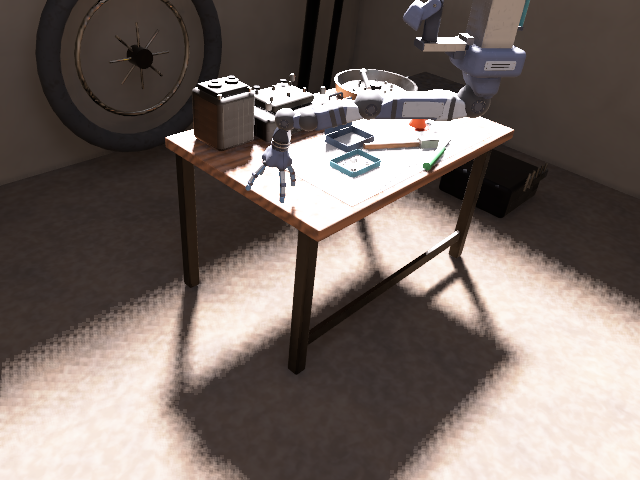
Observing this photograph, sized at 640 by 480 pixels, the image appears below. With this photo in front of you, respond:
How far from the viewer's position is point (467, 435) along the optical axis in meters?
2.18

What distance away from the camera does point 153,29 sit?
364.3 cm

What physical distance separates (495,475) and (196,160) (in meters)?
1.66

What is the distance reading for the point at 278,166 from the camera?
1814 millimetres

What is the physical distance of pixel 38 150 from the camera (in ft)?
11.31

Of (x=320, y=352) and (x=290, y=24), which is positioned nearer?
(x=320, y=352)

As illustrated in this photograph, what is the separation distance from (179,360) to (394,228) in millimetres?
1564

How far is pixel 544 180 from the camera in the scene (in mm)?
4071

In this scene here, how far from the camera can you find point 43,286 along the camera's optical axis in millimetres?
2672

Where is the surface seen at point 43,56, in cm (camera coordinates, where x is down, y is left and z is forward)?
(-96.4, 145.2, 290.5)

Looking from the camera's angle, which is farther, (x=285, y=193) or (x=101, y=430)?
(x=101, y=430)

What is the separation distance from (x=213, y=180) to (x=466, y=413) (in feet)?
7.20

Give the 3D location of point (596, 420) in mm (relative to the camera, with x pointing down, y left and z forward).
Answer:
(751, -1150, 2301)

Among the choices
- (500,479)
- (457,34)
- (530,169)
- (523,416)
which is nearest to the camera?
(500,479)

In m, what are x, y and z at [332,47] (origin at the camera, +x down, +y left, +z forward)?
(-1.559, -0.101, 4.481)

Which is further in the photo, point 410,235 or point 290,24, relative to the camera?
point 290,24

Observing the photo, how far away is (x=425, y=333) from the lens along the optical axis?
8.651ft

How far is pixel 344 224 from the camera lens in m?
1.94

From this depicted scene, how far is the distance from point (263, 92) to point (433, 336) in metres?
1.37

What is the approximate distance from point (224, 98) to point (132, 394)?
1.22 metres

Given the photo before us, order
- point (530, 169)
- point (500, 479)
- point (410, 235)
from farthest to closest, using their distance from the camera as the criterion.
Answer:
point (530, 169), point (410, 235), point (500, 479)

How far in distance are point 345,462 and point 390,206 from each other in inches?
74.23

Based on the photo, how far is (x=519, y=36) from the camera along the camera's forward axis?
412.1cm
